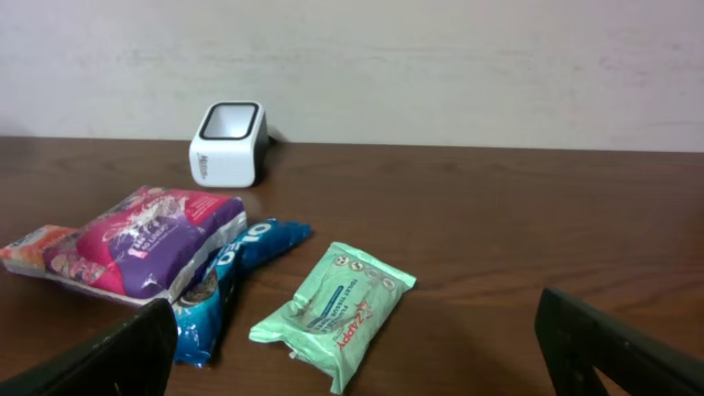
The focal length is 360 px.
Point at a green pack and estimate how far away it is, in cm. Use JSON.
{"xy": [326, 323], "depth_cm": 25.7}
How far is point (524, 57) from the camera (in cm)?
52.0
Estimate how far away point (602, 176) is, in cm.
50.3
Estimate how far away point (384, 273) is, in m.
0.312
